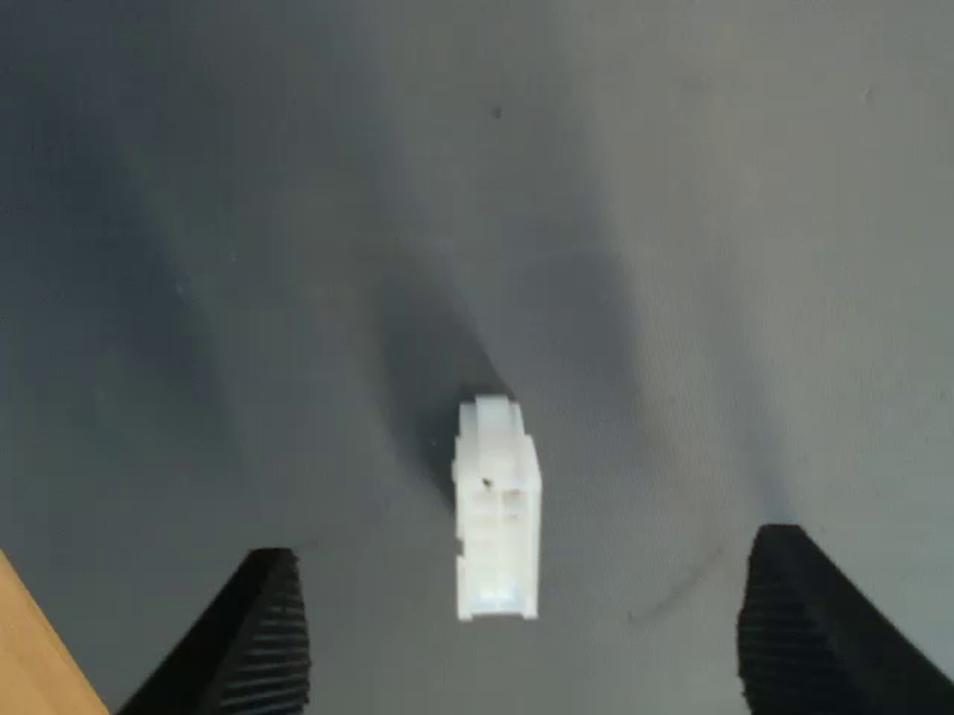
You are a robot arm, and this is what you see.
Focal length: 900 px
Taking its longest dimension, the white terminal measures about 3.3cm.
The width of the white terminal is 1.2cm.
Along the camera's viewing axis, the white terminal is 12.8cm out.
